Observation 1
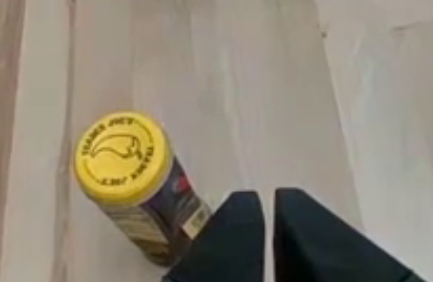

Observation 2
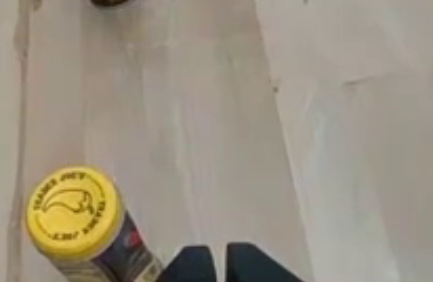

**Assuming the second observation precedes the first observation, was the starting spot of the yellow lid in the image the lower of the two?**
Yes

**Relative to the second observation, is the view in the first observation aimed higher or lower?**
Lower

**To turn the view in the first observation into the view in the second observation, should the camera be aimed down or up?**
Up

